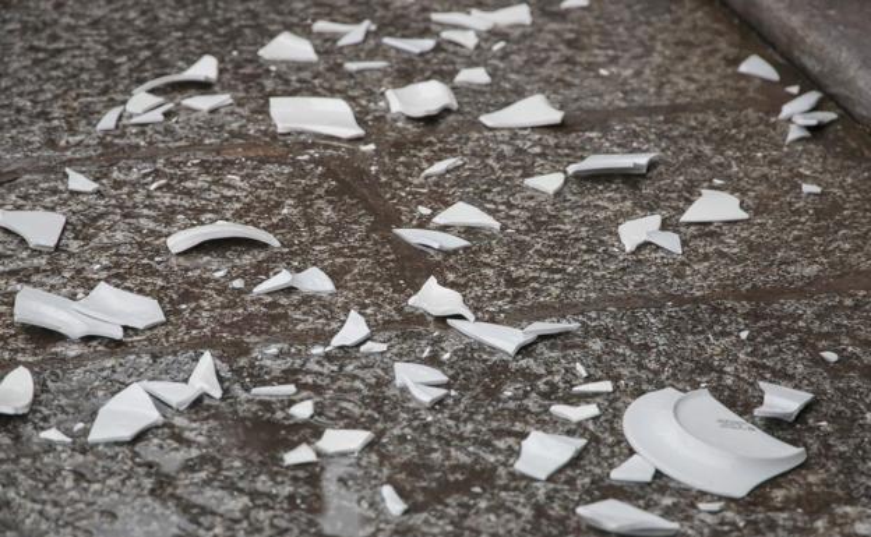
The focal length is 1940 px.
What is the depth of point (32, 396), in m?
1.750
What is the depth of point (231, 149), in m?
2.223
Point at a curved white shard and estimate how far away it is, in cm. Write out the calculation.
Position in the image: (705, 442)
Opposite edges: (624, 414), (786, 470)
Apparent span = sqrt((786 - 624)**2 + (470 - 414)**2) = 171 px
True span ~ 15.0 cm
Depth = focal length * true span / apparent span = 1940 * 15.0 / 171 = 170.2 cm
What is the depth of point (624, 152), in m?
2.229
